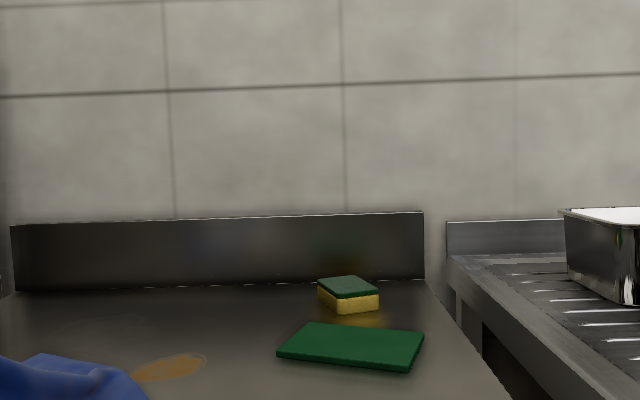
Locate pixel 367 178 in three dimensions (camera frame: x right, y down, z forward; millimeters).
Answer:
(83, -37, 896)

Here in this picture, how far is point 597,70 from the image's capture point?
0.873 m

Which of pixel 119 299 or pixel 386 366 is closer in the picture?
pixel 386 366

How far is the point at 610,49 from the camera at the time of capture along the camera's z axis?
0.869 meters

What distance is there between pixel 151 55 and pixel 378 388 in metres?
0.672

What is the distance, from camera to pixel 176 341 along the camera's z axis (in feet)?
2.098

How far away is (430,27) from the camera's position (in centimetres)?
87.0

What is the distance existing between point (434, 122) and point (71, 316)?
652 millimetres

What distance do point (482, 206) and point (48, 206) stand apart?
0.763 meters

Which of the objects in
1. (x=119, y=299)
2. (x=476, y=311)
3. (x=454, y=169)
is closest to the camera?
(x=476, y=311)

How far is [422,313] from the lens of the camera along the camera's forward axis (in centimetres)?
71.5

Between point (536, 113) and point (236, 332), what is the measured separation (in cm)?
61.5

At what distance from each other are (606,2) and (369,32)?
0.399m

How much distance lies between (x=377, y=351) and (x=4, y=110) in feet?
2.512

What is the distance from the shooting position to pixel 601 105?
0.878 meters

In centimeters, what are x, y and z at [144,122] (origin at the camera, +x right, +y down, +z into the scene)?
(-30.4, -13.4, 89.3)

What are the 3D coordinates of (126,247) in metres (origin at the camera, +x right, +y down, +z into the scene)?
(-0.337, 0.083, 0.896)

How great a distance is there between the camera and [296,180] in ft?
2.948

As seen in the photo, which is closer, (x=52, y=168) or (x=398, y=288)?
(x=398, y=288)

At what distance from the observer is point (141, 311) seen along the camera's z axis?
769mm

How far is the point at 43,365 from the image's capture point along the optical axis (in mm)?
569

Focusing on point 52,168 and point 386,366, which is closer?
point 386,366

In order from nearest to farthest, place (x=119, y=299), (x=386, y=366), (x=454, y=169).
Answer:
(x=386, y=366), (x=119, y=299), (x=454, y=169)
